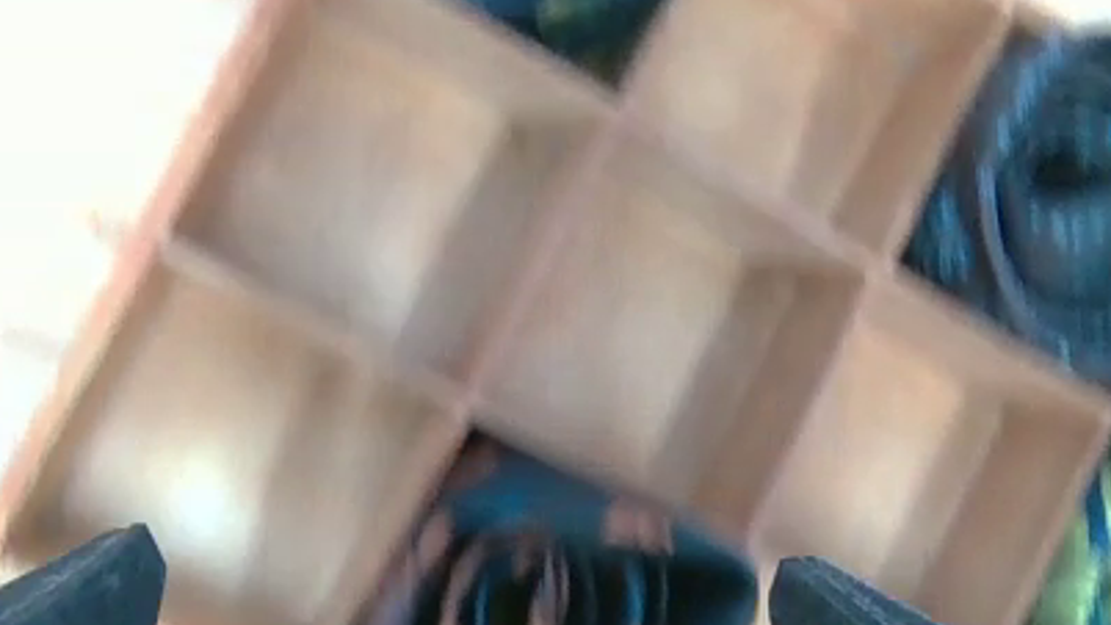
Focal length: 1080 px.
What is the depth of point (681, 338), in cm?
32.8
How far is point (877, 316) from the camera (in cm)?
32.8
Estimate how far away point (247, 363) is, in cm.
30.3
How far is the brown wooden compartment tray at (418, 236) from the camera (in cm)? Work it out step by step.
True span ≈ 26.9 cm
Edges: (209, 104), (1041, 576)
Span in the image = sqrt((1041 - 209)^2 + (576 - 104)^2) = 957 px
Distance from the camera = focal length * true span / span in the image = 1080 * 26.9 / 957 = 30.4 cm
